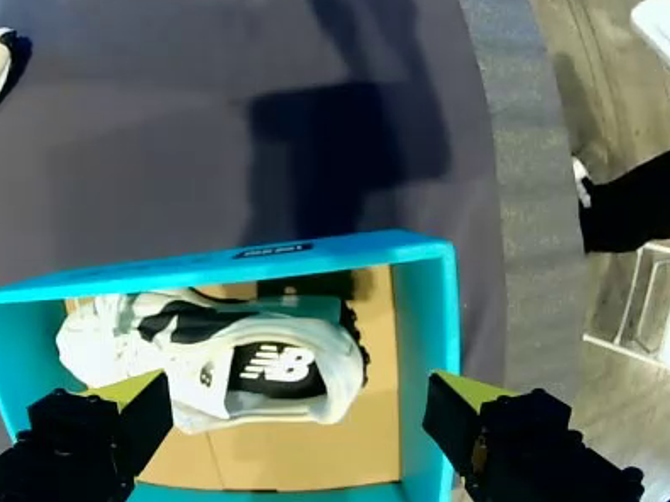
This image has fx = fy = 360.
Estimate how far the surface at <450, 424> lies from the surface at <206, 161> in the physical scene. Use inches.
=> About 11.9 inches.
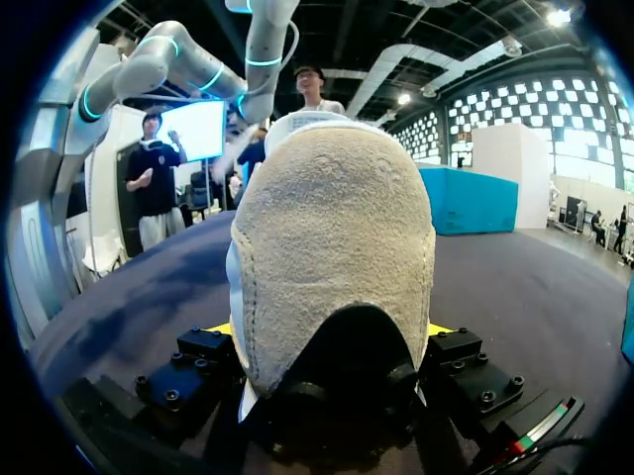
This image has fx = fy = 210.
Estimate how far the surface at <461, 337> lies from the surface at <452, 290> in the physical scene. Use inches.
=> About 5.5 inches.
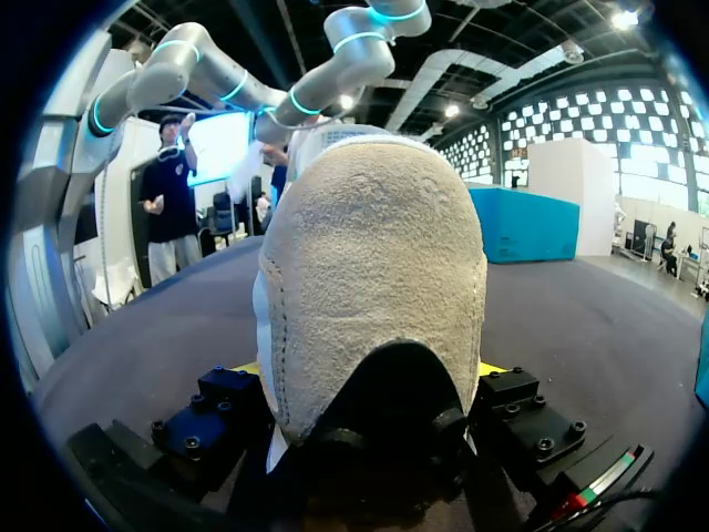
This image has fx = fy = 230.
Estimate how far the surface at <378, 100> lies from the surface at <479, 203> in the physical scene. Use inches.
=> About 270.5 inches.
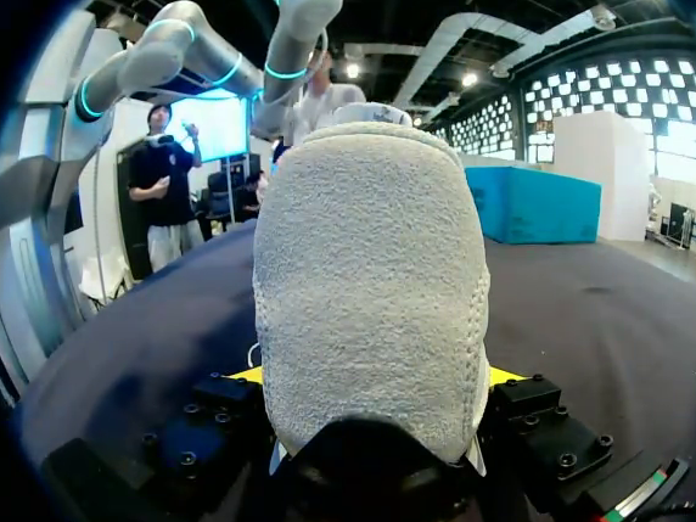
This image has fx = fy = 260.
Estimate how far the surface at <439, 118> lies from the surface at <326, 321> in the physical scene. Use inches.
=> About 308.5 inches.
